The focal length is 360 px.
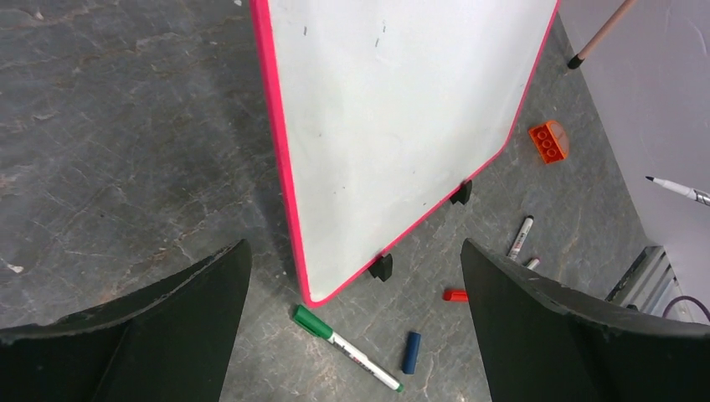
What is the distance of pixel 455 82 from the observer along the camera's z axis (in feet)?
0.965

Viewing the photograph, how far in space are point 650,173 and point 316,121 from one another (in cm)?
79.0

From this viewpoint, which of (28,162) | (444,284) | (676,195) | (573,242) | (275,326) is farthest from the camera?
(676,195)

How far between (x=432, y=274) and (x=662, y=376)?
1.228 feet

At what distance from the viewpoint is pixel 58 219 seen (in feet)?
0.833

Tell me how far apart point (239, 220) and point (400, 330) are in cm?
20.2

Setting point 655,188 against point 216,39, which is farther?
point 655,188

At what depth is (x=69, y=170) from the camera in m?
0.262

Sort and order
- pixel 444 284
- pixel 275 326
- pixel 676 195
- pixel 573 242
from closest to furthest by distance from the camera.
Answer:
1. pixel 275 326
2. pixel 444 284
3. pixel 573 242
4. pixel 676 195

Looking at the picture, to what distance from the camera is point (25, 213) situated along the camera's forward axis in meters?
0.246

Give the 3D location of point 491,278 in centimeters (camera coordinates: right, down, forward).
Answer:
(4.2, 2.4, 11.7)

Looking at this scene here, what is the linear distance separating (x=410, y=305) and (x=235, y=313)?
0.958ft

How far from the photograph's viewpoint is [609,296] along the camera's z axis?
616 millimetres

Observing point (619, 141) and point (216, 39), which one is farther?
point (619, 141)

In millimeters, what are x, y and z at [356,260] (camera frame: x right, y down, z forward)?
(-4, 51, 325)

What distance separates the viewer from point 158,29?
31.1 centimetres

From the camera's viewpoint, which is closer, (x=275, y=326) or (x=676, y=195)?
(x=275, y=326)

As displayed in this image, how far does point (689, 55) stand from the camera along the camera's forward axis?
1.983 ft

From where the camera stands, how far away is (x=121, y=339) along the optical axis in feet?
0.222

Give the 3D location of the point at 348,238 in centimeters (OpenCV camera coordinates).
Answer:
(-1.0, 2.9, 29.3)

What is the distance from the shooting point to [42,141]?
257 mm

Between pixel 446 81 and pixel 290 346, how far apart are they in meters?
0.260

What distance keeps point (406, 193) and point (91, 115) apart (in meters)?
0.260
